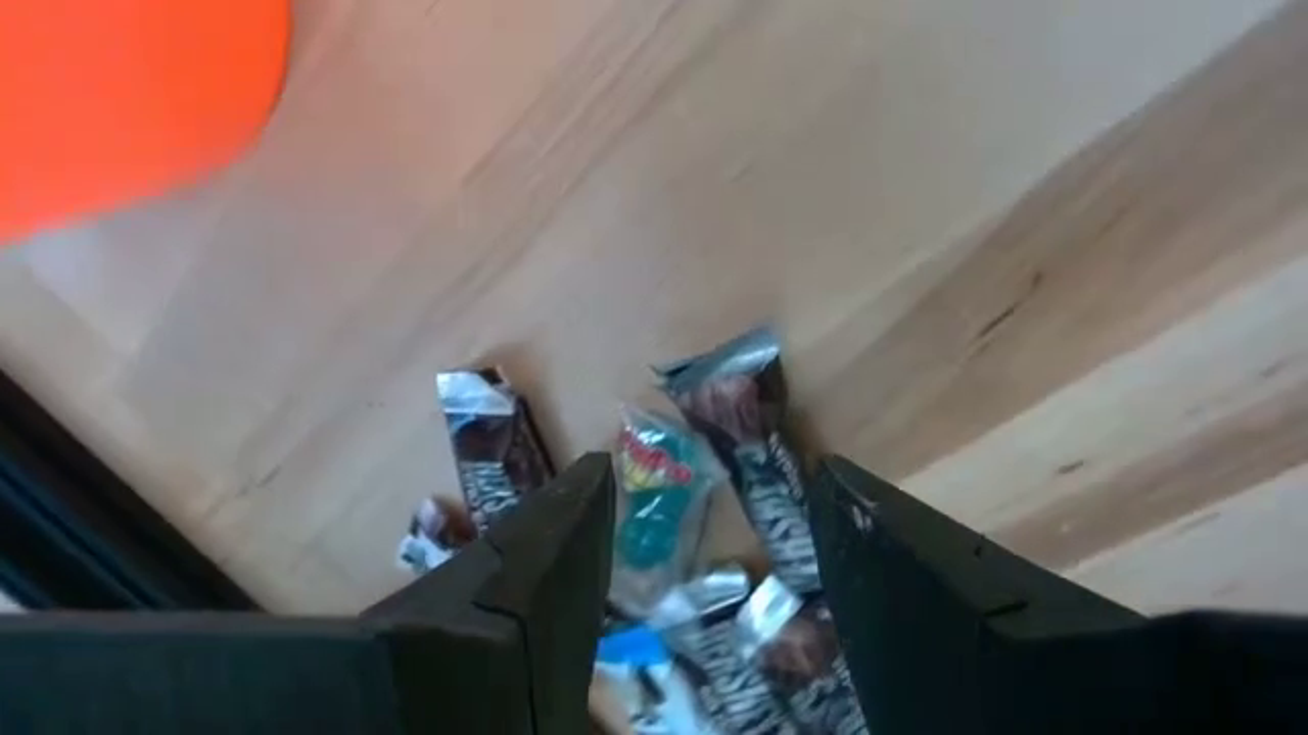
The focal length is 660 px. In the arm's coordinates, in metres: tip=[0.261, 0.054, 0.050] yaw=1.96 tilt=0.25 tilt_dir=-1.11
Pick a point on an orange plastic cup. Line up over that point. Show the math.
Orange plastic cup: pixel (137, 78)
Where the gripper would land: (761, 364)
Gap right in the picture ≈ -0.124 m
Gap up in the picture ≈ 0.067 m
Picture right, in the arm's axes = (cos(yaw), sin(yaw)) = (cos(1.96), sin(1.96)) = (-0.379, 0.925)
Picture up, in the arm's axes = (-sin(yaw), cos(yaw)) = (-0.925, -0.379)
Move = gap right × picture right + gap up × picture up = -0.124 × (-0.379, 0.925) + 0.067 × (-0.925, -0.379) = (-0.015, -0.140) m
Goal = tip + move = (0.261, 0.054) + (-0.015, -0.140) = (0.246, -0.086) m
Length of the move = √((-0.015)² + (-0.140)²) = 0.141 m
Lined up before moving (within 0.02 m)? 0.141 ≥ 0.02, so no
